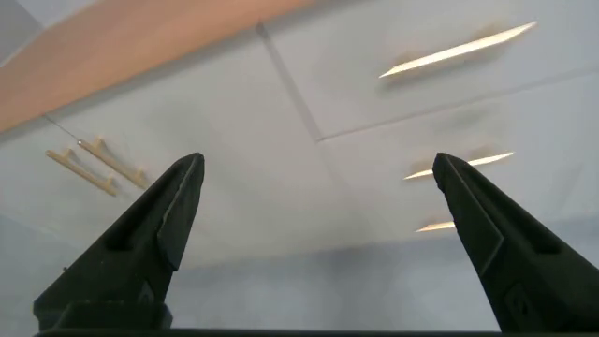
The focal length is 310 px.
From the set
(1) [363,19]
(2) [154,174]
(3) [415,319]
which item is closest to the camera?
(1) [363,19]

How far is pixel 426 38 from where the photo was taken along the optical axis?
0.34m

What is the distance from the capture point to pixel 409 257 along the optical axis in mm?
814

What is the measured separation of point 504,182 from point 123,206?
75.0 centimetres

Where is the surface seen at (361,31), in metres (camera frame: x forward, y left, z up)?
(0.329, -0.069, 0.148)

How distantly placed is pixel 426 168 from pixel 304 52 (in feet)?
0.99

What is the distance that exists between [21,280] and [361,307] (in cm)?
86.2

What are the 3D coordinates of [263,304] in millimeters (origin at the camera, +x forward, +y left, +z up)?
(943, 107, -421)

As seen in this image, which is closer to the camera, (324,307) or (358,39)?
(358,39)

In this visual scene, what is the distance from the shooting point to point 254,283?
0.99 meters

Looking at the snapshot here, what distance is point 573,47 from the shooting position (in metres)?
0.34

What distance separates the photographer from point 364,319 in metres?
0.80

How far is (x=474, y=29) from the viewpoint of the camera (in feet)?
1.08

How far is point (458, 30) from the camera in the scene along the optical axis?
329 mm

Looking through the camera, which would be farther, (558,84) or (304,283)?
(304,283)

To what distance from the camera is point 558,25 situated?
1.069 feet

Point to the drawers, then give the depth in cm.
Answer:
(449, 84), 38.4 cm

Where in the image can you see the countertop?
[130, 37]

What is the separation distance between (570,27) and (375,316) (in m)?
0.71
